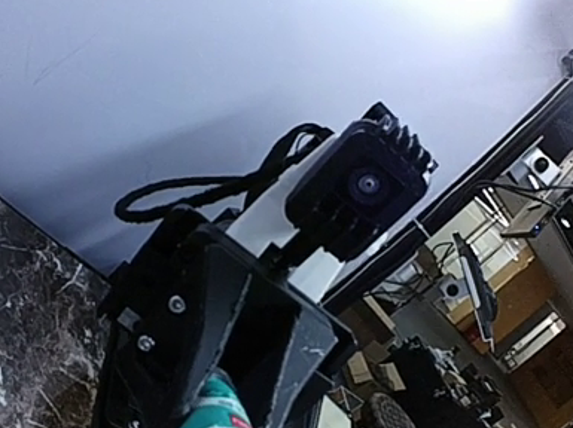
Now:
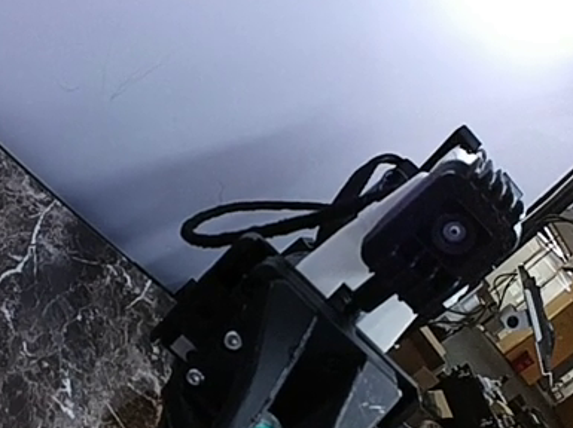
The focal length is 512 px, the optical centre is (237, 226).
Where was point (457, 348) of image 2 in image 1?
[407, 321]
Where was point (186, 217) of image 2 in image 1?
[119, 198]
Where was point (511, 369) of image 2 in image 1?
[463, 339]
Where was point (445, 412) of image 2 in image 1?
[398, 384]
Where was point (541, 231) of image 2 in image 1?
[480, 199]
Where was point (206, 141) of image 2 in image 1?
[130, 122]
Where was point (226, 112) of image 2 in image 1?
[149, 91]
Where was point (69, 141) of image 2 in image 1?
out of view
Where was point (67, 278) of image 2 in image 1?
out of view
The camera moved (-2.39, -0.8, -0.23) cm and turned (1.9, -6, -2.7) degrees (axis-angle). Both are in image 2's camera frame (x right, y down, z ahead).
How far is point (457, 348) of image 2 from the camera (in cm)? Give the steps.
Same point in image 1: (407, 321)
Lens distortion: too large to triangulate
Estimated depth: about 387.4 cm
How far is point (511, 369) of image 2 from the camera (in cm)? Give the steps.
Same point in image 1: (463, 339)
Lens distortion: too large to triangulate
Estimated depth: about 429.9 cm
